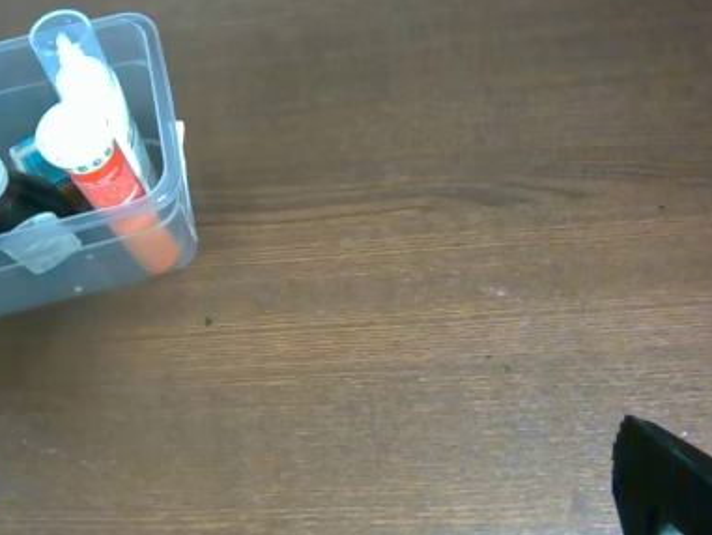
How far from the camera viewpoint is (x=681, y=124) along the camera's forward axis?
16.78 inches

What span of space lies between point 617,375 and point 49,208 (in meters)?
0.33

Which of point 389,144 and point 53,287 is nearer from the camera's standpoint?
point 53,287

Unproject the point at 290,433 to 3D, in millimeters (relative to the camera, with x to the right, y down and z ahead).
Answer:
(-37, 92, 341)

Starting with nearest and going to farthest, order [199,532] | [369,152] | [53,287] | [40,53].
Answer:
[40,53] < [199,532] < [53,287] < [369,152]

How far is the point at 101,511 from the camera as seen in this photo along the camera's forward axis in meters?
0.32

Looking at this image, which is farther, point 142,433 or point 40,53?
point 142,433

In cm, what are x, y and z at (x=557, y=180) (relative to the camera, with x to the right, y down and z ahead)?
(12.8, -5.6, 40.8)

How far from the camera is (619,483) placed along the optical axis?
0.296 ft

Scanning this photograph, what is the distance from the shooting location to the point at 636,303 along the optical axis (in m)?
0.38

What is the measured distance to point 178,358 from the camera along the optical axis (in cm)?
35.5

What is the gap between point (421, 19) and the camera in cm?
45.9

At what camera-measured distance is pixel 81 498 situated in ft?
1.06

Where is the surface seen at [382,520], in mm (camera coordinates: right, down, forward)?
(12, 132, 326)

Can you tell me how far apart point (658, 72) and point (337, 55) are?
0.731ft

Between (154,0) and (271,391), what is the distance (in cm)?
33.0

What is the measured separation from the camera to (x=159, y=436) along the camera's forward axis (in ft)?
1.11

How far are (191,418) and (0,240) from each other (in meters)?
0.14

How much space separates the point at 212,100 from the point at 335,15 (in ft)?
0.39

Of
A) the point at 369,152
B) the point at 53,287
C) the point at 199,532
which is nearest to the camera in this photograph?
the point at 199,532

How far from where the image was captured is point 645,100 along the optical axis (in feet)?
1.42

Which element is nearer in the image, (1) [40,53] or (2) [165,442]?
(1) [40,53]

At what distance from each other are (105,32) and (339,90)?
0.552 feet
